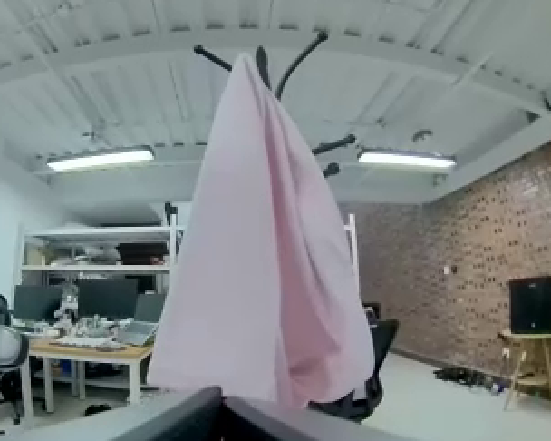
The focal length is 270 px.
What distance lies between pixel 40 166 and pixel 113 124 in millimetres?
1333

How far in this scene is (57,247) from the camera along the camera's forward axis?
2.818 meters

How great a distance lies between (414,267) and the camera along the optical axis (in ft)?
13.690

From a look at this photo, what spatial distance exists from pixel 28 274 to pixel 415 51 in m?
4.340

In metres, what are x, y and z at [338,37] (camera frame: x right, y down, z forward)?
(0.471, -1.267, 1.799)

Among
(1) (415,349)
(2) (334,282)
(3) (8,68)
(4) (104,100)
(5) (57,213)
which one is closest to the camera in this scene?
(2) (334,282)

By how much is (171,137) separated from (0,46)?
1.814 metres

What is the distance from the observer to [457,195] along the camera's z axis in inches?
133.70

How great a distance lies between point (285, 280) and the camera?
0.901 feet

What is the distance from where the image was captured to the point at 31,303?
1890 mm

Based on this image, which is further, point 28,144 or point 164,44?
point 28,144

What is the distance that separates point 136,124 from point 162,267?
1494 mm

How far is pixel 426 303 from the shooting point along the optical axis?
3.815m

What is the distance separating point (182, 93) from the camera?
2.219 m

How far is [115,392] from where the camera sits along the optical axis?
83.82 inches

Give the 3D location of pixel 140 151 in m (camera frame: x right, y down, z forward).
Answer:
(-1.185, -0.653, 2.262)

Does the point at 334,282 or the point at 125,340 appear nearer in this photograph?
the point at 334,282

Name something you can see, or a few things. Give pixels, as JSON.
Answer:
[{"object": "garment", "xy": [258, 253]}]
